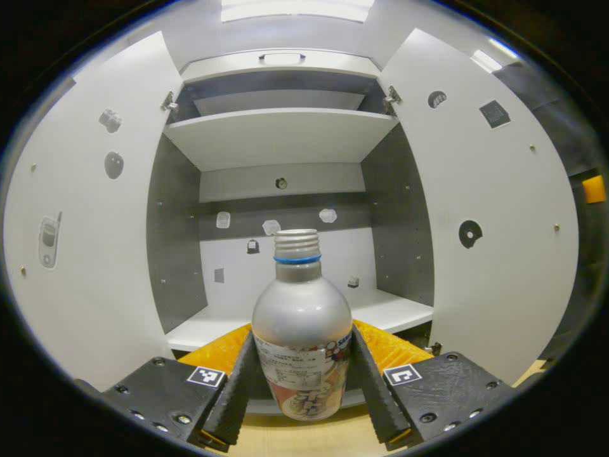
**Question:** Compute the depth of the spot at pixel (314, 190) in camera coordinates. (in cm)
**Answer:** 54.5 cm

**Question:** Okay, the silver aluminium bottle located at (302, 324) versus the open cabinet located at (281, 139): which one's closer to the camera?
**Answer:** the silver aluminium bottle

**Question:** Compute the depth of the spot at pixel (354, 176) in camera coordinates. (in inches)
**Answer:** 22.4 in

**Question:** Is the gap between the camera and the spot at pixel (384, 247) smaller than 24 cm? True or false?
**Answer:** false

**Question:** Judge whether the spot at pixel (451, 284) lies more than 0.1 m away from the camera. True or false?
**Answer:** true

